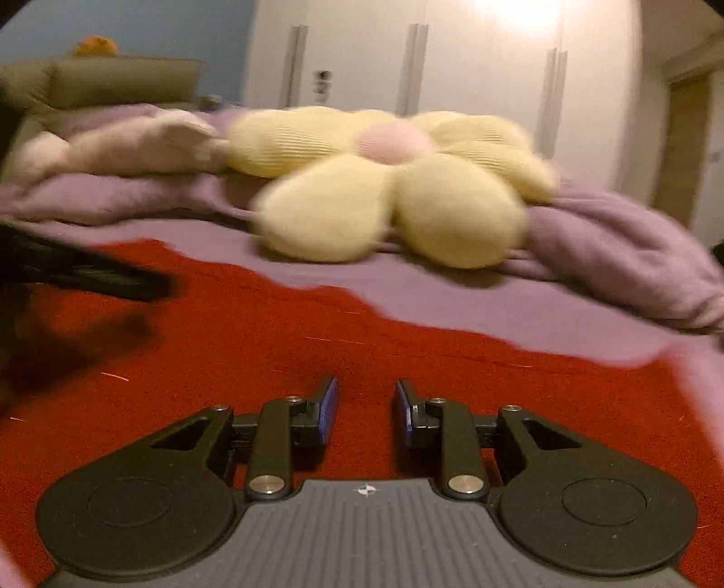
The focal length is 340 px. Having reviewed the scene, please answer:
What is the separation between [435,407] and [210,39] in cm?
242.5

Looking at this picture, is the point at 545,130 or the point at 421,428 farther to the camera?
the point at 545,130

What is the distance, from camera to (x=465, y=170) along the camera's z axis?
1.225ft

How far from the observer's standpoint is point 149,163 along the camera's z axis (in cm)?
46.5

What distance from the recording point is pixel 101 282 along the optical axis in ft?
0.456

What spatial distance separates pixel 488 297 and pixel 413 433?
0.918ft

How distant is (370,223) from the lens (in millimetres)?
396

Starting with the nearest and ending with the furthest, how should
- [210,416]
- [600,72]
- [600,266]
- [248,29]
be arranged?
1. [210,416]
2. [600,266]
3. [600,72]
4. [248,29]

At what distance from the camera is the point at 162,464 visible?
0.184ft

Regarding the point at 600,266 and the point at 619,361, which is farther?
the point at 600,266

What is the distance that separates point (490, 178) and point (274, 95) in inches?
83.06

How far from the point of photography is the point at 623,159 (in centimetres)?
130.9

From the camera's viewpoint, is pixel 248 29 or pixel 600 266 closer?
pixel 600 266

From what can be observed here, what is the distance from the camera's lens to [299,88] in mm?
1810

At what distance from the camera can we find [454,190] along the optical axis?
14.18 inches

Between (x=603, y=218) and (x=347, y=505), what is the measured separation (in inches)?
20.07

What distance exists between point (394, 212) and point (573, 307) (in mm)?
253

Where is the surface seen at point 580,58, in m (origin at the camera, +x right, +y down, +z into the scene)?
(1.135, -1.323, 1.152)

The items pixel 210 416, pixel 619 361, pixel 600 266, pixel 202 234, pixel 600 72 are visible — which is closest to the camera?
pixel 210 416

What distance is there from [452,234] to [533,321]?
0.425 feet

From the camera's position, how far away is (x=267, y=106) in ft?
6.336

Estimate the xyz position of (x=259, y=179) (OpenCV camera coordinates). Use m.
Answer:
(-0.159, -0.187, 0.457)

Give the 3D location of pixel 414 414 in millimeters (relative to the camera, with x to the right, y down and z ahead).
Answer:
(14, 33, 99)
